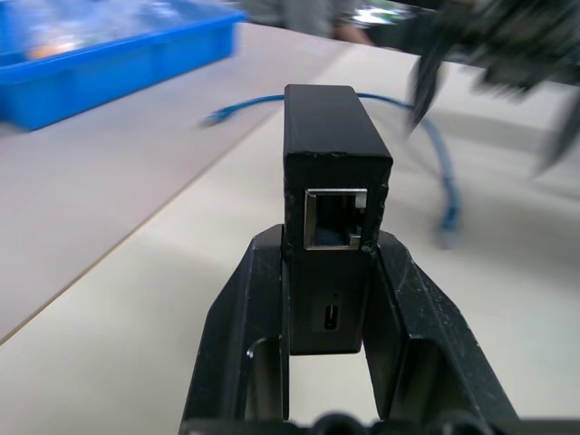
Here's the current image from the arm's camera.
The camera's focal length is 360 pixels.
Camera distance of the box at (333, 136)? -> 74 mm
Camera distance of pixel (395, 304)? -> 65 mm
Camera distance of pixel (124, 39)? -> 356 mm
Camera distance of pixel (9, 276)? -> 201 mm
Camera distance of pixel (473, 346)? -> 60 mm
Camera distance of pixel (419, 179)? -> 299 mm
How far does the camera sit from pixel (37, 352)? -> 169 mm
